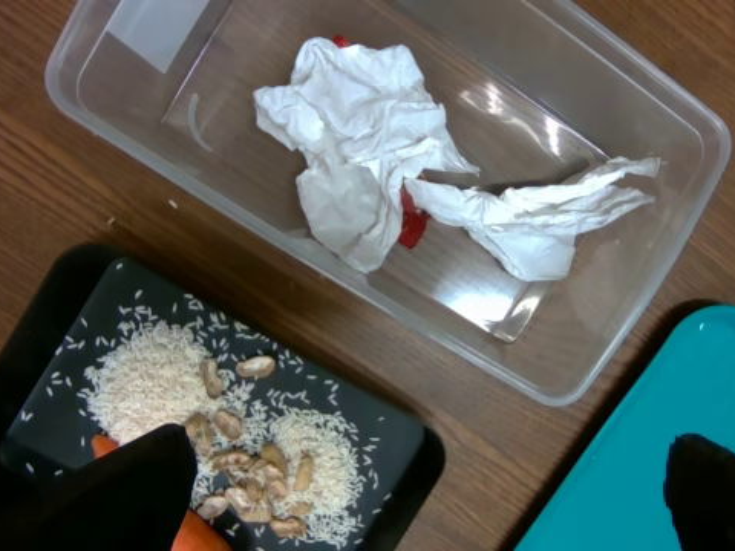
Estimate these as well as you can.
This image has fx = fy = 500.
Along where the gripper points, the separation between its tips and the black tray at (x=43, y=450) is 17.4 cm.
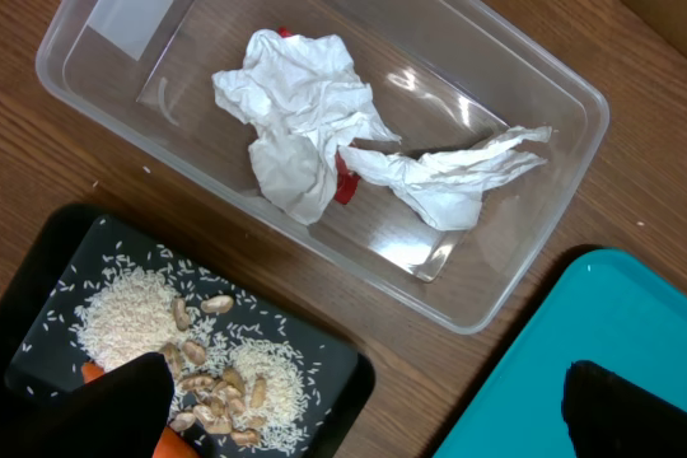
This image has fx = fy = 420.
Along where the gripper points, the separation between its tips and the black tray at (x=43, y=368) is 17.6 cm.
